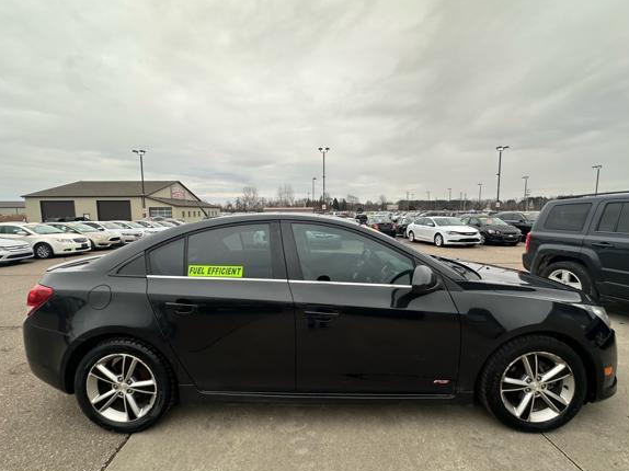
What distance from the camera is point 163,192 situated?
52.4 m

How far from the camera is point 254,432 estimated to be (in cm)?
223

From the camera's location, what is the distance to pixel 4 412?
7.96 feet

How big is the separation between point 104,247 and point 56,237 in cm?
356

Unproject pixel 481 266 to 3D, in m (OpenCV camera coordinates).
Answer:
(1.69, 0.32, 3.06)

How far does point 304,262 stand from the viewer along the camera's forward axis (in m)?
2.35

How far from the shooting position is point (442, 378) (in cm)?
224

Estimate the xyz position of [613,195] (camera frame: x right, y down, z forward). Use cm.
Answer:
(449, -59, 460)

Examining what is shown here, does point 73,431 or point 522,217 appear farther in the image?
point 522,217

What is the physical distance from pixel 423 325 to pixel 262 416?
4.86ft

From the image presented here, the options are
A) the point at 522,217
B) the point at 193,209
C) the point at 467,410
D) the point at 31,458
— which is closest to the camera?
the point at 31,458

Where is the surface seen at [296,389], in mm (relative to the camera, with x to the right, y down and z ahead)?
(-139, 1170, 2250)

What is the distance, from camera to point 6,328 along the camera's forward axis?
4225 mm

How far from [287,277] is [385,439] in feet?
4.50

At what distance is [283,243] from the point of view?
2381mm

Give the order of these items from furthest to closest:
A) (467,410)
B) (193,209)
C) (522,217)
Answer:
1. (193,209)
2. (522,217)
3. (467,410)

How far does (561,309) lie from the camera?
2265 mm

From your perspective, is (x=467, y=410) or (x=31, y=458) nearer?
(x=31, y=458)

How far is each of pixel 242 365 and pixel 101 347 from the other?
107 cm

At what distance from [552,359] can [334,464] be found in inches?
71.3

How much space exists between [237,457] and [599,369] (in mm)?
2751

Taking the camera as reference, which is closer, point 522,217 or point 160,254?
point 160,254

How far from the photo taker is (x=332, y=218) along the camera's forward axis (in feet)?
8.26
